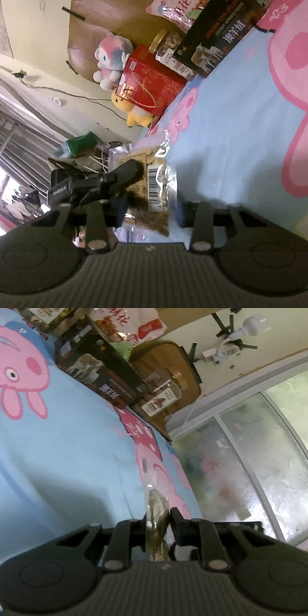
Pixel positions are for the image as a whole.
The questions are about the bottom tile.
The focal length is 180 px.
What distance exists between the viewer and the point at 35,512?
0.330ft

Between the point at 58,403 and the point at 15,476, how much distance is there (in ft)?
0.402

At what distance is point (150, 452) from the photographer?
0.412m

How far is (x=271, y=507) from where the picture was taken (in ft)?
1.832

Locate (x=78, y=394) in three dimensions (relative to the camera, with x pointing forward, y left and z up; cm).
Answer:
(24.1, 11.7, 10.4)

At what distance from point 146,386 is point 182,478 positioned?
0.326 metres

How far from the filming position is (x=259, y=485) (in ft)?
1.970

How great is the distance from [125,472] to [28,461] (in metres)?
0.154

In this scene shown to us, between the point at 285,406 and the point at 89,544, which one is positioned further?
the point at 285,406

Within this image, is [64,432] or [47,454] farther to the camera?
[64,432]

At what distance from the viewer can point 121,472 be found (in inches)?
9.54

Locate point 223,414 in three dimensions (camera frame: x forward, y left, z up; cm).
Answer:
(74.6, -31.4, 22.4)

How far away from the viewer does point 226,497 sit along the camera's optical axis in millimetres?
657

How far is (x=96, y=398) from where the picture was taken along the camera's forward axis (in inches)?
11.52

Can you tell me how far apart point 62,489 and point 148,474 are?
0.203 m

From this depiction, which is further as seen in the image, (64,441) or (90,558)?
(64,441)

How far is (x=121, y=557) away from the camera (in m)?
0.063
